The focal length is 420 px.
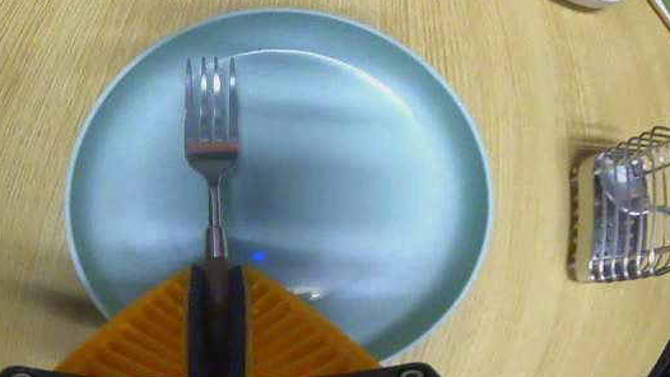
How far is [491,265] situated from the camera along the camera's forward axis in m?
0.23

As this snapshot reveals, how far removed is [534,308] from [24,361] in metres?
0.29

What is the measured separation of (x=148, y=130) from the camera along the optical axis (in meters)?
0.19

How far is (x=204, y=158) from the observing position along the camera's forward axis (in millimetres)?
171

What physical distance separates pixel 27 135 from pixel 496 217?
27.0 cm

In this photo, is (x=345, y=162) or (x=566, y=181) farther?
(x=566, y=181)

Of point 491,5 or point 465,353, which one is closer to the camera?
point 465,353

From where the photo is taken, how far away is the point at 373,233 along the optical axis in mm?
208

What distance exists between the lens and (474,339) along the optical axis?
217 millimetres

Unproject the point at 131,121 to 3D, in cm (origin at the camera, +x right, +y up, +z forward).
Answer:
(-9.7, 3.5, 18.1)

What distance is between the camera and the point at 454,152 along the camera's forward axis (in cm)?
22.0

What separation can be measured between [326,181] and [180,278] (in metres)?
0.10

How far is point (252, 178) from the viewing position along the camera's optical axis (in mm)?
198

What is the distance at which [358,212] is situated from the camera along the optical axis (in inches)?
8.22

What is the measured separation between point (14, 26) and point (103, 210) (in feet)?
0.52

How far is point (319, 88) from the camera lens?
8.51 inches

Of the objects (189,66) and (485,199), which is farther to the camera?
(485,199)

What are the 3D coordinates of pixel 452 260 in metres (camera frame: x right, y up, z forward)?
(0.062, -0.044, 0.210)

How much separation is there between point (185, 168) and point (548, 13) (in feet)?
1.02

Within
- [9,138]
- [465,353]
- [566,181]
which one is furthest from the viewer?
[566,181]

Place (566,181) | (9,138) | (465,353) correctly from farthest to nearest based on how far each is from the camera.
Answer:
(566,181)
(465,353)
(9,138)

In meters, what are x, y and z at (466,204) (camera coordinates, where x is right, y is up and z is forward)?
(0.071, -0.012, 0.216)

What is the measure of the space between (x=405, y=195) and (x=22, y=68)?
0.23 meters
